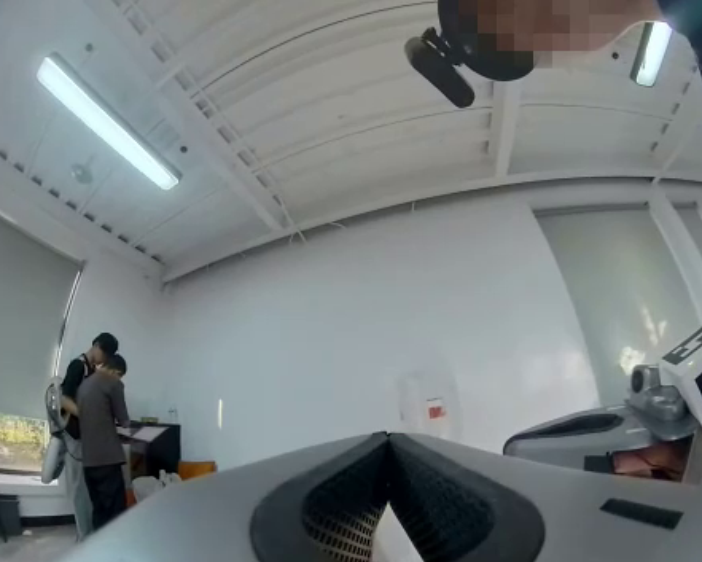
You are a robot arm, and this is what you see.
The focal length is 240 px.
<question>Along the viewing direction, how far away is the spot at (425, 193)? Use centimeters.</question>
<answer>197</answer>
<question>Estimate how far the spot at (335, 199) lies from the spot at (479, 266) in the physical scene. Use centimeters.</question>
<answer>140</answer>
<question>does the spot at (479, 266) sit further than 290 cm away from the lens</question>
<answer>no</answer>
